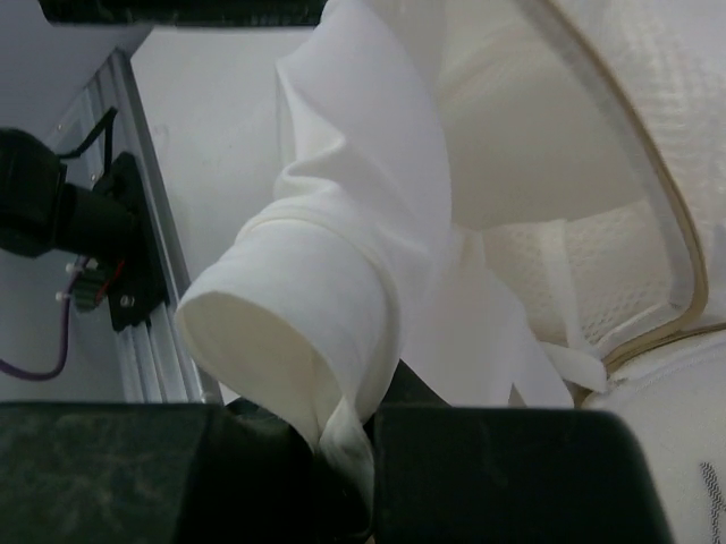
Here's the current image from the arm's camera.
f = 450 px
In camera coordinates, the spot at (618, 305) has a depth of 20.7 cm.
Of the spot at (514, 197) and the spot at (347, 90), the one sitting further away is the spot at (514, 197).
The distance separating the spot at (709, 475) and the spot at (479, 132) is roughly 19.9 cm.
